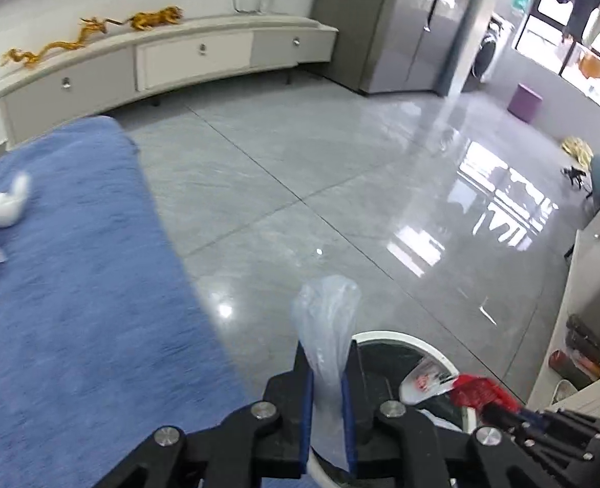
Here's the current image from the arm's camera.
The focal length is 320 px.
straight-line distance the surface at (537, 140) to the surface at (402, 418) (cm) ... 327.0
viewer distance to the surface at (312, 46) (cm) ... 159.6
camera depth of the surface at (129, 386) (cm) ... 14.0
